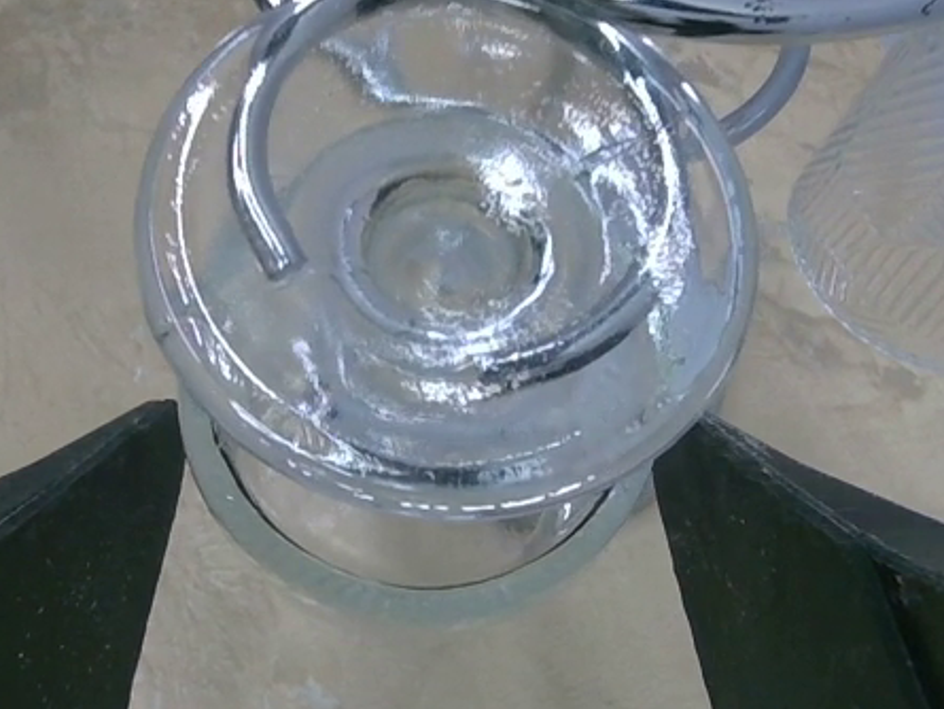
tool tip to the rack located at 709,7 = 0.082 m.
